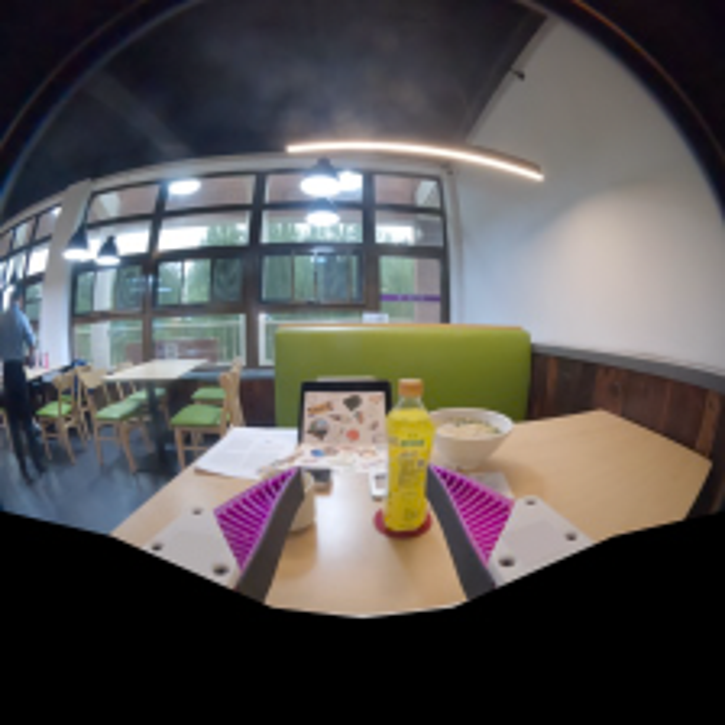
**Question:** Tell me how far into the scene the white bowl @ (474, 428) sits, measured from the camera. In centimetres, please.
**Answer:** ~59.3 centimetres

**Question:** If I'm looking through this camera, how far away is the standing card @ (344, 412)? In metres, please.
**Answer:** ~0.721 metres

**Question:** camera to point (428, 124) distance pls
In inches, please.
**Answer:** ~84.7 inches

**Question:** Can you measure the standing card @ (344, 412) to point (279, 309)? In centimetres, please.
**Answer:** ~254.1 centimetres

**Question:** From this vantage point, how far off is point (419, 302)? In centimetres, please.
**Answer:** ~319.9 centimetres

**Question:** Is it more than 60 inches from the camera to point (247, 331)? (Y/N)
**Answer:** Y

